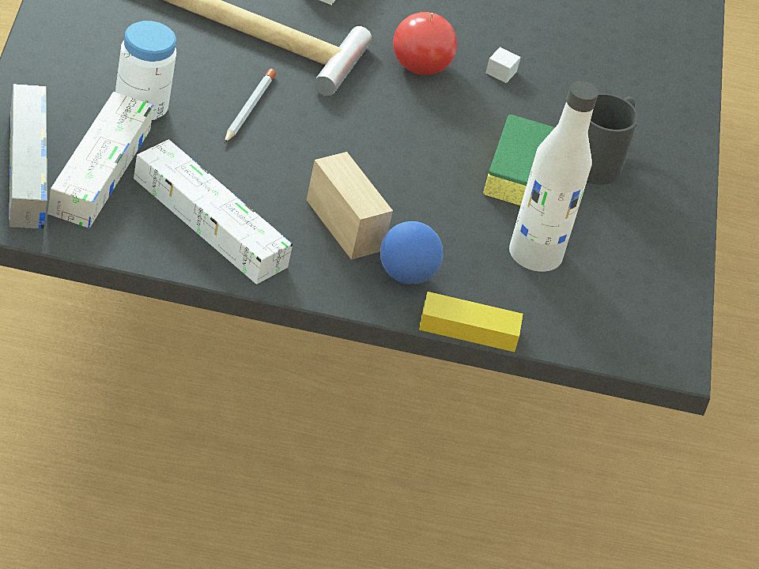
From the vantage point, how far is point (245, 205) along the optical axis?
104.46 inches

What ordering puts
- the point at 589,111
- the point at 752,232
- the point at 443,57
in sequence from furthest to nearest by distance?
the point at 752,232
the point at 443,57
the point at 589,111

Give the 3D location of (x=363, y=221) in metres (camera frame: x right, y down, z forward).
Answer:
(-0.017, -0.066, 2.639)

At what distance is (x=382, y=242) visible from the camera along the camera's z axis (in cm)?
264.4

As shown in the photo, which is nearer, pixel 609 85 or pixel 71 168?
pixel 71 168

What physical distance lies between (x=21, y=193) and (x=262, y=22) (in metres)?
0.438

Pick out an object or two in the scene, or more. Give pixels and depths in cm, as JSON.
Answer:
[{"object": "hammer", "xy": [289, 39], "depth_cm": 289.5}, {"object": "jar", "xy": [147, 65], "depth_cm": 271.7}]

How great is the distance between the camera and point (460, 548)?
127.57 inches

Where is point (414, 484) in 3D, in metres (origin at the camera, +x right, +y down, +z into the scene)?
(0.046, 0.265, 3.307)

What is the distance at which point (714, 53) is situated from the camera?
305.4cm

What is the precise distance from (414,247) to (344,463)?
75.4 cm

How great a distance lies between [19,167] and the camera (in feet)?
8.617

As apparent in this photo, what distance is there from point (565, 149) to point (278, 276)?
0.329m

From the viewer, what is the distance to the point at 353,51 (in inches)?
113.92

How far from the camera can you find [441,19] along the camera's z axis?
289.8cm

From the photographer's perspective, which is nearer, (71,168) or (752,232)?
(71,168)

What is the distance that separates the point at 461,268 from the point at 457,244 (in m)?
0.037

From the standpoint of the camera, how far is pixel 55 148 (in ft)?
8.922
